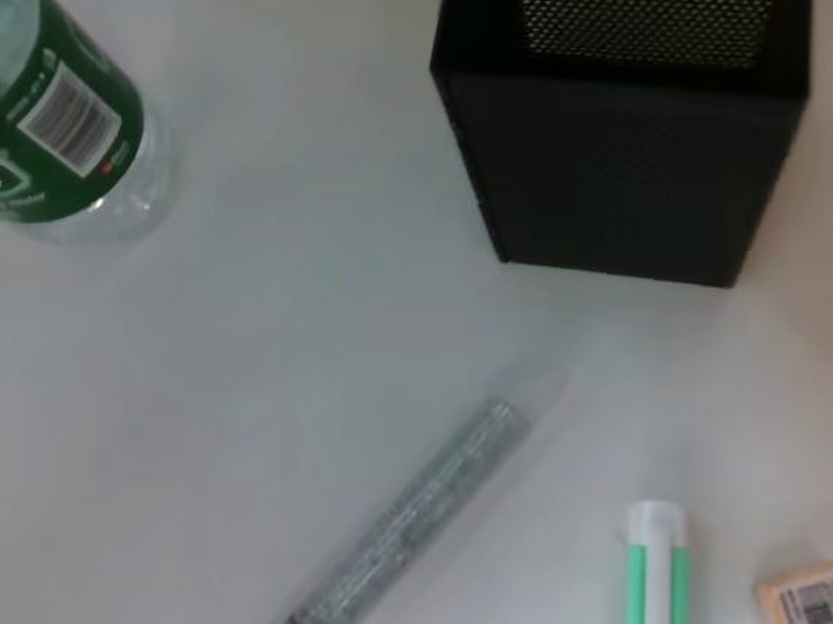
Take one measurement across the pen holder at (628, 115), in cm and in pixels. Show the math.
True size ≈ 7.0 cm
Edge pixels: (439, 92), (804, 107)
Apparent size = sqrt((804 - 439)^2 + (107 - 92)^2) = 365 px
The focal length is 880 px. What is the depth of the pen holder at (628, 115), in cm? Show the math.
Depth = focal length * true size / apparent size = 880 * 7.0 / 365 = 16.9 cm
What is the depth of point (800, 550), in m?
0.232
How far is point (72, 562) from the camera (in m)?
0.257
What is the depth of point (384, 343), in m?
0.267
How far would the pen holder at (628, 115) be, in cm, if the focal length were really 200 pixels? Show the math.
Depth = focal length * true size / apparent size = 200 * 7.0 / 365 = 3.8 cm
